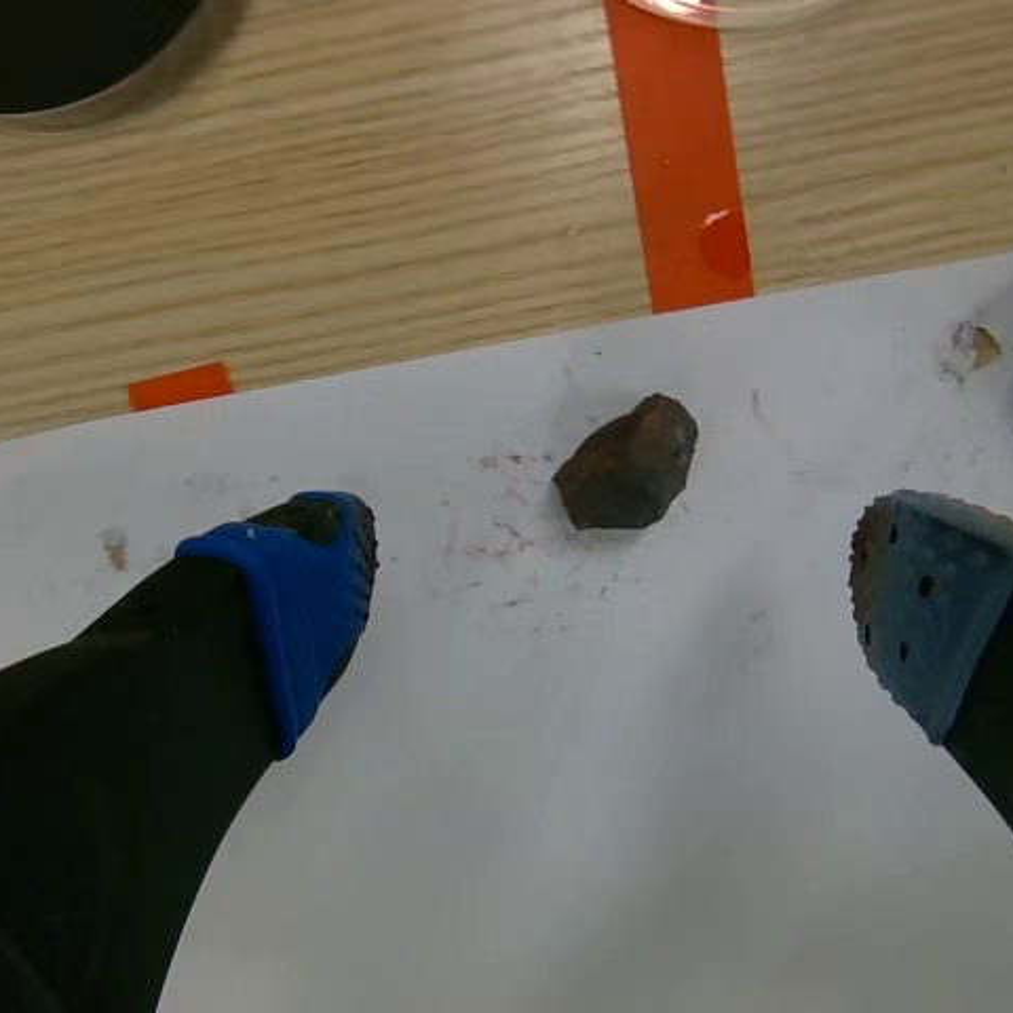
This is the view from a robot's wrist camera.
How wide is the brown mineral where the fingers would close on it (millimetres)? Leave out the unit.
20
Can you estimate how long the brown mineral is (millimetres)? Leave out the unit.
29
how far apart the white paper at (x=703, y=803) and the brown mineral at (x=627, y=461)
[millimetres] Leave out the unit.
79
How far from the camera would you say the brown mineral is (millimetres)? Leave out the unit.
145
